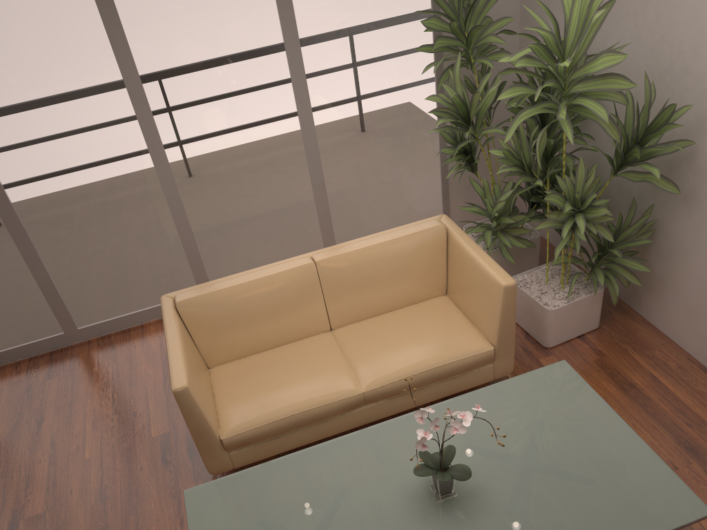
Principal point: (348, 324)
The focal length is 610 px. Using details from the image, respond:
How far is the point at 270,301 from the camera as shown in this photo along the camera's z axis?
342 cm

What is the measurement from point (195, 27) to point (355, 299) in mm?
1904

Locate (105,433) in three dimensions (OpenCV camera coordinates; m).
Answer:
(-1.52, 0.68, 3.79)

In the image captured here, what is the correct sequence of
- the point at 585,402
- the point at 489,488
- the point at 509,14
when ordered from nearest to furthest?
the point at 489,488 < the point at 585,402 < the point at 509,14

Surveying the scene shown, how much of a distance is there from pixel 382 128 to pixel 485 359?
6.53 feet

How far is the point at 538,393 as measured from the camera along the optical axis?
2787 mm

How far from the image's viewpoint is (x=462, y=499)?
240 cm

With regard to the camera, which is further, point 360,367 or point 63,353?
point 63,353

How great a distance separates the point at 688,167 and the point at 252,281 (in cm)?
240

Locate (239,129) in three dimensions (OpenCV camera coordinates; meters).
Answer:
(-0.73, -1.31, 4.08)

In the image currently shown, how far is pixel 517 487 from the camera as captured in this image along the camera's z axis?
2.41 meters

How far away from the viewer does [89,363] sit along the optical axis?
438cm

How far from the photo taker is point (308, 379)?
10.8ft

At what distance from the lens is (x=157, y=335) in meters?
4.54

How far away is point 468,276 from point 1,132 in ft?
9.53

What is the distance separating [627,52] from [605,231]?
1.02 m

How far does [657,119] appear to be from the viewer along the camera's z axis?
2912 millimetres

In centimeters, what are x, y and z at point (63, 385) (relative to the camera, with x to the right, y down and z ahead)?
(-198, 42, 422)

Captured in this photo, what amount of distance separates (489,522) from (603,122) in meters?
1.93

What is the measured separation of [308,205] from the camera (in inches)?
179

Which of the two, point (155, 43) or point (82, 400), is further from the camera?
point (82, 400)

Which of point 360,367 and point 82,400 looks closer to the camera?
point 360,367

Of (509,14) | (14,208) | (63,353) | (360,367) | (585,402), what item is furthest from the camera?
(63,353)
